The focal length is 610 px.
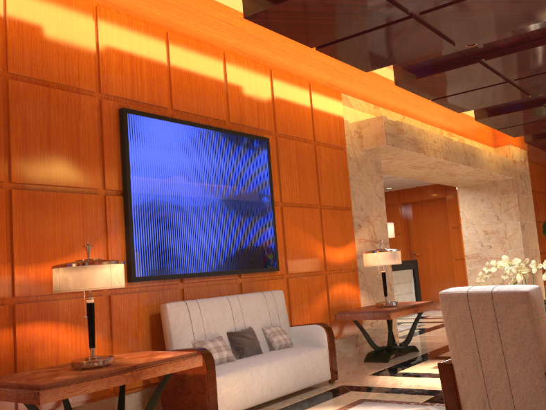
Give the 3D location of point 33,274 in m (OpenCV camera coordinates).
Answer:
(-1.69, 0.49, 4.37)

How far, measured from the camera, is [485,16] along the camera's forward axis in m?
5.56

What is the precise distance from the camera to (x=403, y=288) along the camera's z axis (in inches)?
499

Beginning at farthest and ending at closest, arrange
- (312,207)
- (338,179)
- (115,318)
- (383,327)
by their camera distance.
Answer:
(383,327) → (338,179) → (312,207) → (115,318)

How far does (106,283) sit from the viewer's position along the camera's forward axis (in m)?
3.89

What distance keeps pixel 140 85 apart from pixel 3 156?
1.49m

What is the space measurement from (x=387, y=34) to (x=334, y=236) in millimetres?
2751

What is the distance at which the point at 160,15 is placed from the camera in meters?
5.76

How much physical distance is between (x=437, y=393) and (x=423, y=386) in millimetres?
310

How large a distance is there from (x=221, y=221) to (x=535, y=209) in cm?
1216

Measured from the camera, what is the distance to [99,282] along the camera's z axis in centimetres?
386

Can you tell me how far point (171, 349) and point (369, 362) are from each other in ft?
9.66

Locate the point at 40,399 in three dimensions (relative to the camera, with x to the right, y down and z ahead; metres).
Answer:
(-1.26, 1.06, 3.36)

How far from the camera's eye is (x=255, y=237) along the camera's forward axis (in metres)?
6.33

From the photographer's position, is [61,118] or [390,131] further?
[390,131]

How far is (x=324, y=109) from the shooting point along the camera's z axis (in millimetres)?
7861

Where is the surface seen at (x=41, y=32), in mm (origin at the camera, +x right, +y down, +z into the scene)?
(-1755, -1312, 4680)

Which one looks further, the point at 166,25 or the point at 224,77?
the point at 224,77

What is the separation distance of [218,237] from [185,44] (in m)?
1.89

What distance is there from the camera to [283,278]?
674 centimetres

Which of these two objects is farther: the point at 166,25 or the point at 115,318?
the point at 166,25

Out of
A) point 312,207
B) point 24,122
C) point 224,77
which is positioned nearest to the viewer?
point 24,122

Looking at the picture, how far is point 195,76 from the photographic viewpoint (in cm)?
599
